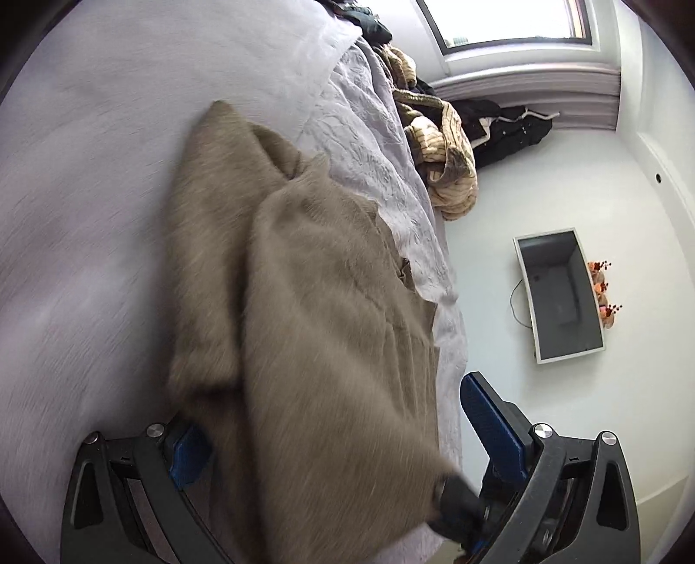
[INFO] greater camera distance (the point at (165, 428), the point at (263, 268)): The point at (263, 268).
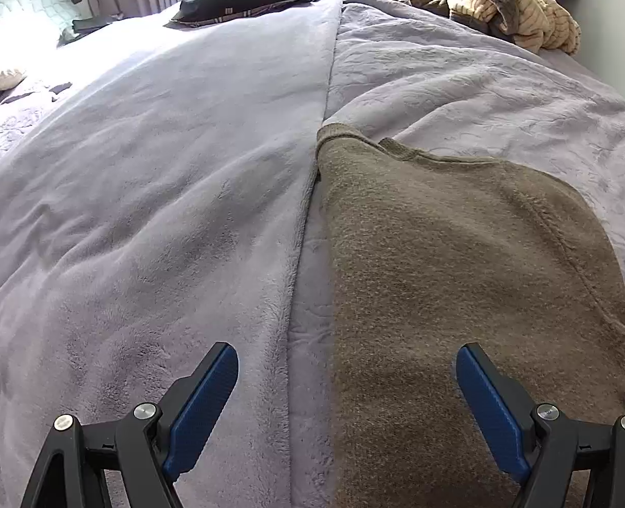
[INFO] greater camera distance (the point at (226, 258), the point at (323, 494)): The point at (226, 258).
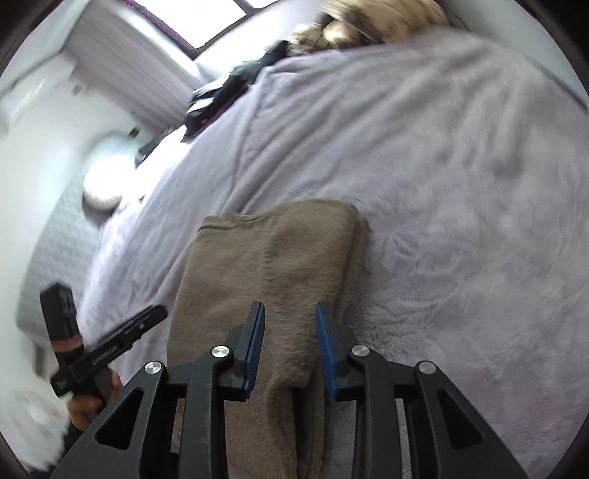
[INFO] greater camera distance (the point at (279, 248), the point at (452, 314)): The point at (279, 248).
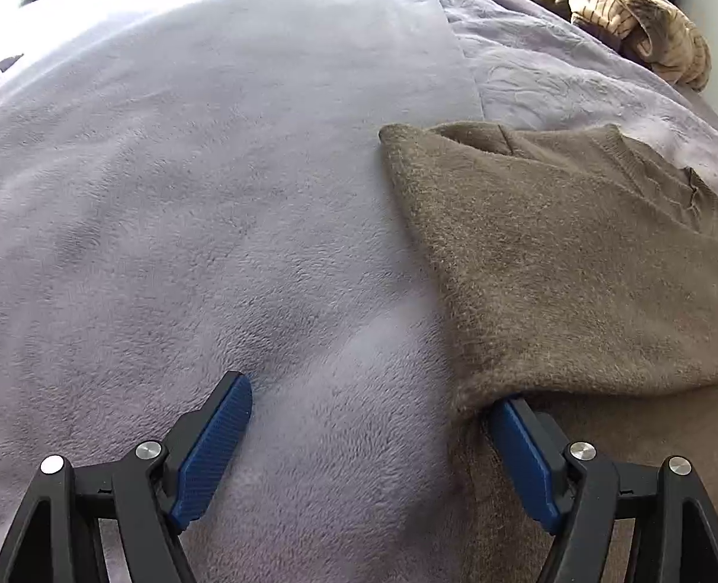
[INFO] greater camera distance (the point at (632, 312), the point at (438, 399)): The point at (632, 312).
